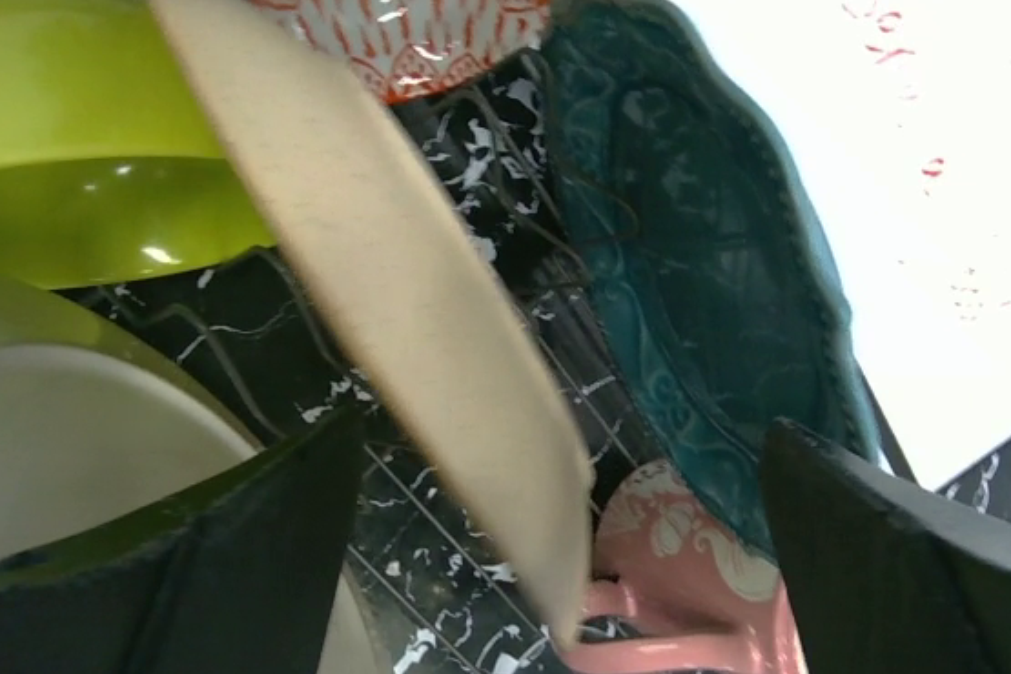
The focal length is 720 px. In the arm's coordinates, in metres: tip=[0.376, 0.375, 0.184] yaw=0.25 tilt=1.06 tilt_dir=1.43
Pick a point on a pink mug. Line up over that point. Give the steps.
Pink mug: at (705, 600)
Spot straight below the gripper: (324, 411)
Error right in the picture ≈ 0.113 m
Error up in the picture ≈ -0.070 m
Picture right, in the arm's axes = (cos(yaw), sin(yaw)) = (cos(0.25), sin(0.25)) = (0.969, 0.247)
Picture up, in the arm's axes = (-sin(yaw), cos(yaw)) = (-0.247, 0.969)
Move = error right * picture right + error up * picture up = 0.113 * (0.969, 0.247) + (-0.070) * (-0.247, 0.969) = (0.127, -0.040) m
Goal = tip + move = (0.376, 0.375) + (0.127, -0.040) = (0.503, 0.335) m
Distance to move = sqrt(0.127^2 + (-0.040)^2) = 0.133 m
Already lined up (within 0.02 m)? 0.133 >= 0.02, so no
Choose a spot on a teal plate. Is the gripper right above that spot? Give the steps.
Teal plate: at (745, 339)
Spot straight below the gripper: (324, 411)
Error right in the picture ≈ 0.089 m
Error up in the picture ≈ 0.024 m
Picture right, in the arm's axes = (cos(yaw), sin(yaw)) = (cos(0.25), sin(0.25)) = (0.969, 0.247)
Picture up, in the arm's axes = (-sin(yaw), cos(yaw)) = (-0.247, 0.969)
Move = error right * picture right + error up * picture up = 0.089 * (0.969, 0.247) + 0.024 * (-0.247, 0.969) = (0.080, 0.045) m
Goal = tip + move = (0.376, 0.375) + (0.080, 0.045) = (0.456, 0.420) m
Distance to move = sqrt(0.080^2 + 0.045^2) = 0.092 m
Lined up (within 0.02 m)? 0.092 >= 0.02, so no
